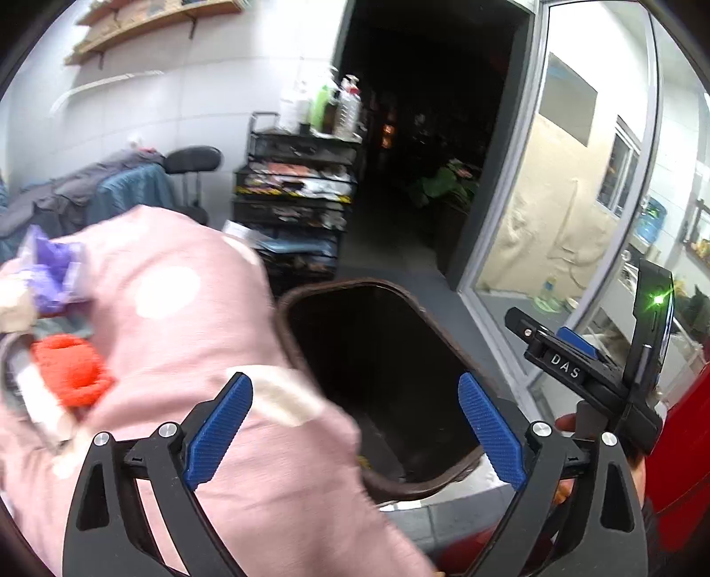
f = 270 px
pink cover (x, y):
178,320
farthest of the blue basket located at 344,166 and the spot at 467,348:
Not in view
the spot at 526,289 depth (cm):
179.3
